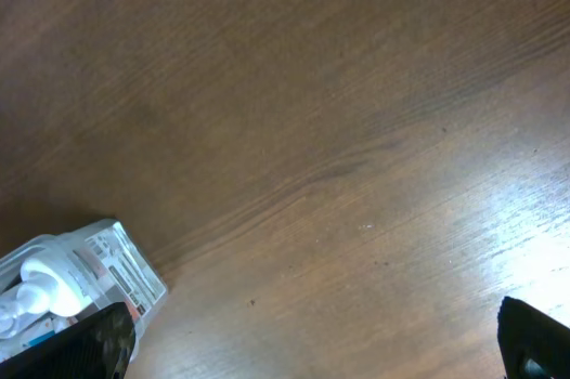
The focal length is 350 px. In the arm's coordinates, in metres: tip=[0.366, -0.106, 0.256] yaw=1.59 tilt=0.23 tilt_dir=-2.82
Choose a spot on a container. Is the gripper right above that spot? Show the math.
Container: pixel (121, 265)
Going straight down, the gripper lands at: (322, 172)
Offset right in the image ≈ -0.198 m
Offset up in the image ≈ -0.090 m
Image right, in the arm's axes = (cos(yaw), sin(yaw)) = (cos(1.59), sin(1.59)) = (-0.019, 1.000)
Image up, in the arm's axes = (-sin(yaw), cos(yaw)) = (-1.000, -0.019)
Move = offset right × image right + offset up × image up = -0.198 × (-0.019, 1.000) + (-0.090) × (-1.000, -0.019) = (0.094, -0.196) m
New position = tip + move = (0.366, -0.106) + (0.094, -0.196) = (0.460, -0.302) m
Length of the move = √(0.094² + (-0.196)²) = 0.217 m
Lined up (within 0.02 m)? 0.217 ≥ 0.02, so no
